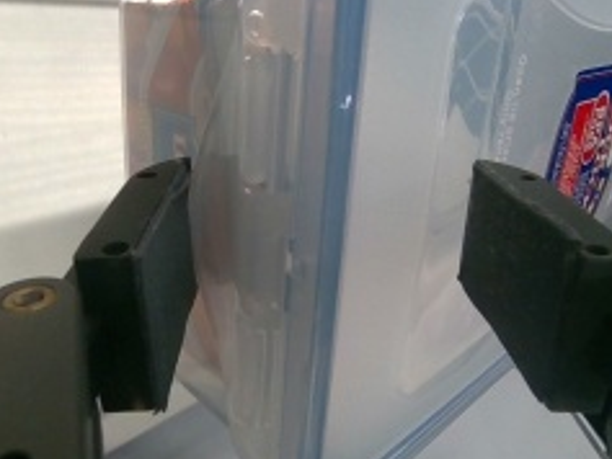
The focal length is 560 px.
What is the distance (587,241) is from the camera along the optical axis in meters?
0.080

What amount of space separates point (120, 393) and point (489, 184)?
0.072 metres

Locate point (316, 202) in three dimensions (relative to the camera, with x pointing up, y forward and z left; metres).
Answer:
(0.005, 0.096, -0.002)

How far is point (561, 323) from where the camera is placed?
81 millimetres

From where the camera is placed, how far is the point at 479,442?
0.505 metres

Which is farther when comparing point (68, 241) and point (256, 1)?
point (68, 241)

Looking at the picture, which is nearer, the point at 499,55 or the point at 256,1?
the point at 256,1

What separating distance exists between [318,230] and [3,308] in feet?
0.163

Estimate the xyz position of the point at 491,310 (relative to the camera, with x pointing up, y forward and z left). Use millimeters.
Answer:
(-15, 102, -34)

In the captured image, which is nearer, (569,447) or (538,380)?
(538,380)

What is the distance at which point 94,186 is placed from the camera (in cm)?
39.7

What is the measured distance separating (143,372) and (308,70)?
0.174 ft

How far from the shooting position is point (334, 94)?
9.0cm

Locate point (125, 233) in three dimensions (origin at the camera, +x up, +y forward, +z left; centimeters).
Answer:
(-0.1, 8.3, 2.7)

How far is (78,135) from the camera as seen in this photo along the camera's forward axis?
0.409 metres

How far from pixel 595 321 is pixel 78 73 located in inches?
17.40

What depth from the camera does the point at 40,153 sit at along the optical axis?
0.385 meters

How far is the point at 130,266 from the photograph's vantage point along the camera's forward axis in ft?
0.255

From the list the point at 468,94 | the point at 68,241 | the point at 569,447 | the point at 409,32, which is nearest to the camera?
the point at 409,32

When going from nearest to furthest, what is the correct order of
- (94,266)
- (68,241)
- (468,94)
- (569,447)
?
(94,266), (468,94), (68,241), (569,447)

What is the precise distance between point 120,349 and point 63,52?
1.395 ft

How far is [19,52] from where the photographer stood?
1.368ft

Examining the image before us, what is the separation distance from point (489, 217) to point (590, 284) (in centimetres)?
2.7
